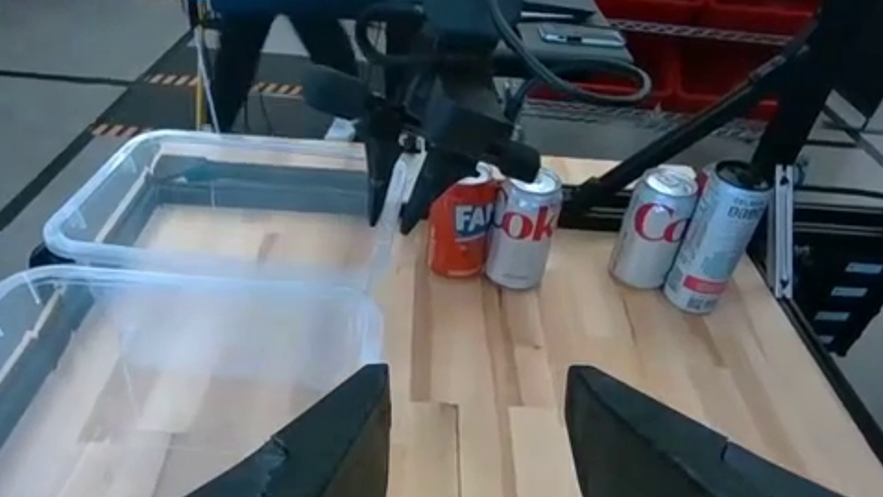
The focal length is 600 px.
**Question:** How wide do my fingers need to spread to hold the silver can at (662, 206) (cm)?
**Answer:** 6.1 centimeters

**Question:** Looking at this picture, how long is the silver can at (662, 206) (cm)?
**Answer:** 13.2 centimeters

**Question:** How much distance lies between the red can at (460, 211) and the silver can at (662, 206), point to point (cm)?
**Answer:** 20.4 centimeters

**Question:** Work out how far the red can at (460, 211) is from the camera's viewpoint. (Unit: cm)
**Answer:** 59.3 centimeters

